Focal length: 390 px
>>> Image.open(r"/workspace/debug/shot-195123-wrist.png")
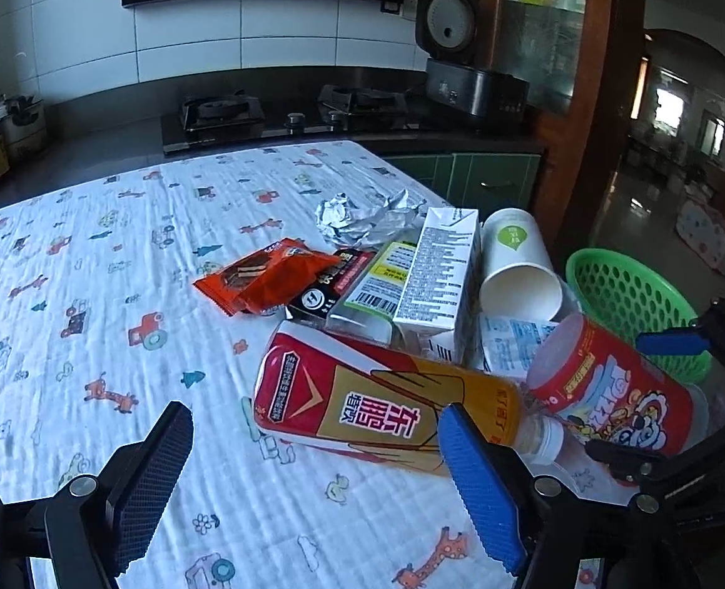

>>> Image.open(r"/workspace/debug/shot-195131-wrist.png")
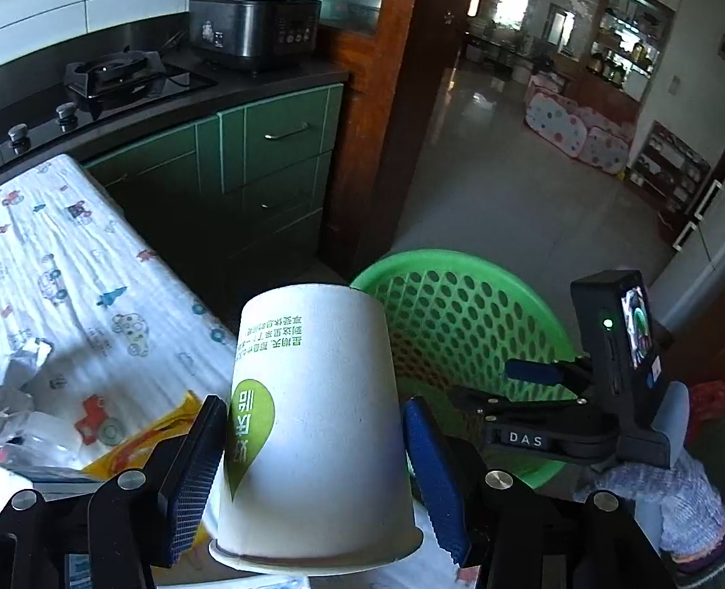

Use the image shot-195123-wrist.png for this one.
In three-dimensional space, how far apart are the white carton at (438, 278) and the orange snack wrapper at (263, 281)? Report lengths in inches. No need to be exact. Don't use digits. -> Five inches.
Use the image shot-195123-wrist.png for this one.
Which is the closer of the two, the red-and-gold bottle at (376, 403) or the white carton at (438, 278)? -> The red-and-gold bottle.
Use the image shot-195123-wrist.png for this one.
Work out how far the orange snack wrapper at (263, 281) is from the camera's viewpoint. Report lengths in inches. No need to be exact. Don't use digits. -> Eleven inches.
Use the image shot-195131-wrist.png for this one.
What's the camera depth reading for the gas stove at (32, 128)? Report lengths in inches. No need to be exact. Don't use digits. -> Twenty inches.
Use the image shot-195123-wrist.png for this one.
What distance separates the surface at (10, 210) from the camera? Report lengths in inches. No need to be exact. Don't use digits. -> Eighteen inches.
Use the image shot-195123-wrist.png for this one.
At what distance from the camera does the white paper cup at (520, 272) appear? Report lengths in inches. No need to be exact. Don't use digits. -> Ten inches.
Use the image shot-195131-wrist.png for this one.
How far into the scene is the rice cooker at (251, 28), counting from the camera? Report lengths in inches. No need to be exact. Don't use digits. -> Twenty-seven inches.
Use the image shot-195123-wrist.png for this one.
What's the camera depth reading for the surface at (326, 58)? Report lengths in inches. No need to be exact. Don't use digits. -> Forty-five inches.
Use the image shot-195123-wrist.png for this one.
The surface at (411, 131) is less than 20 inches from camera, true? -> No.
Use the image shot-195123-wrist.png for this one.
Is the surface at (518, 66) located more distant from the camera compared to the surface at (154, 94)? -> Yes.
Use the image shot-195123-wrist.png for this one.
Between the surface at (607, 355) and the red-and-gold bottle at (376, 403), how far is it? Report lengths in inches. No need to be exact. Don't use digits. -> Five inches.
